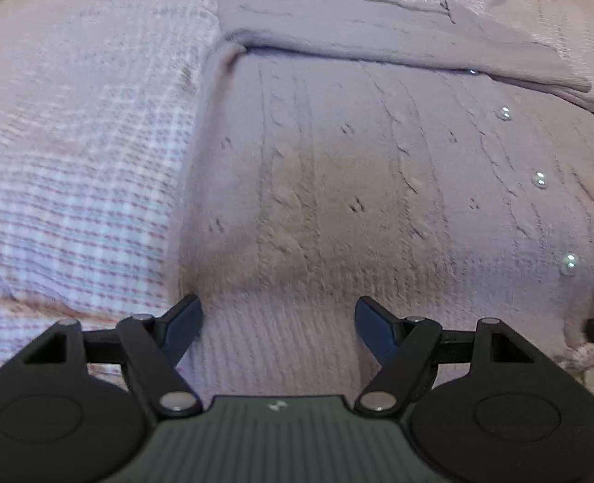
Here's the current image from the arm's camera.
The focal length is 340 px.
Question: Report the depth value at pixel (x=322, y=296). Roughly is fine.
Answer: 15 cm

Question: Please identify which of pixel (x=228, y=337) and pixel (x=163, y=55) is nearest the camera.
Answer: pixel (x=228, y=337)

Question: Would you say pixel (x=398, y=236) lies more than 10 cm from where the camera is?
Answer: yes

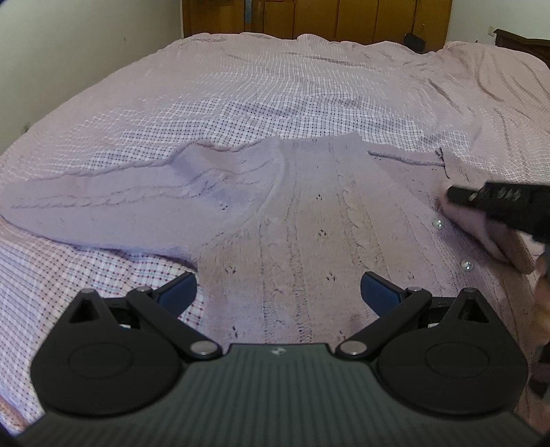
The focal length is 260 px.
Question: Report the depth value at pixel (x=305, y=119). Roughly is fine.
Answer: 40 cm

Question: Please identify which of pixel (x=290, y=304) and pixel (x=192, y=209) is nearest the camera.
Answer: pixel (x=290, y=304)

Question: Would you say pixel (x=218, y=43) lies more than 190 cm from where the camera is?
Answer: no

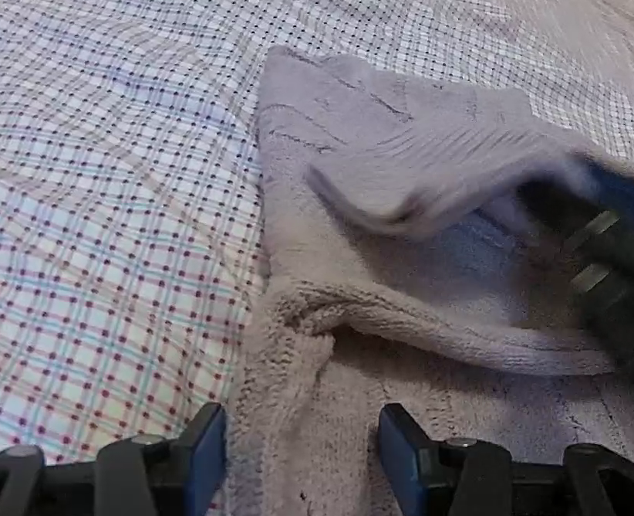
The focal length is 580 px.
Question: Report the depth value at pixel (x=471, y=237). Roughly is fine.
Answer: 24 cm

Question: Please identify which of pixel (x=494, y=280) and pixel (x=470, y=120) is nearest the camera.
Answer: pixel (x=494, y=280)

Question: Would you say pixel (x=509, y=422) lies more than 26 cm from where the camera is?
Answer: no

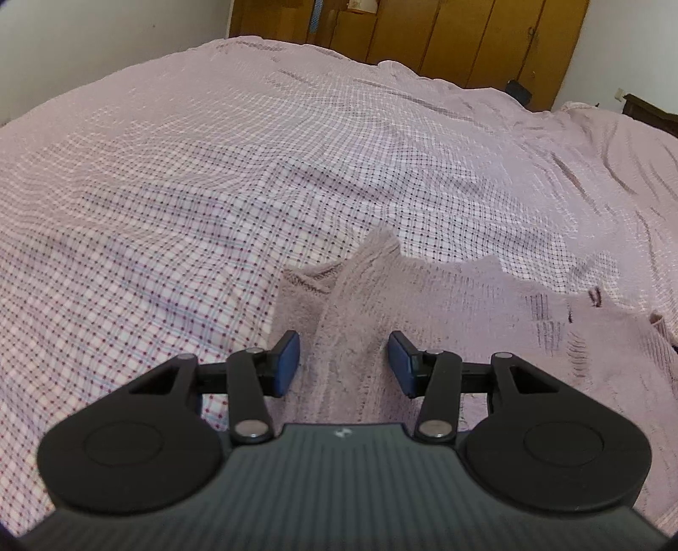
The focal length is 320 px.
Question: Report the depth value at pixel (x=154, y=354). Roughly is fine.
Answer: 14 cm

Question: Please identify which of pixel (x=363, y=46) and pixel (x=389, y=149) is nearest the camera.
Answer: pixel (x=389, y=149)

Question: Would you say pixel (x=227, y=219) lies more than 50 cm from where the camera is?
Answer: no

